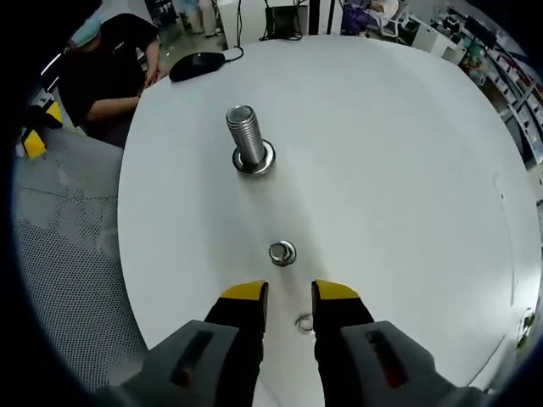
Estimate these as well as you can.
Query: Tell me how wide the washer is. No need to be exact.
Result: Close to 2 cm.
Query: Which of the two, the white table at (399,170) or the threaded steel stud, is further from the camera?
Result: The white table is further away.
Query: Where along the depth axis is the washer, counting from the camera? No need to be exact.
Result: Close to 14 cm.
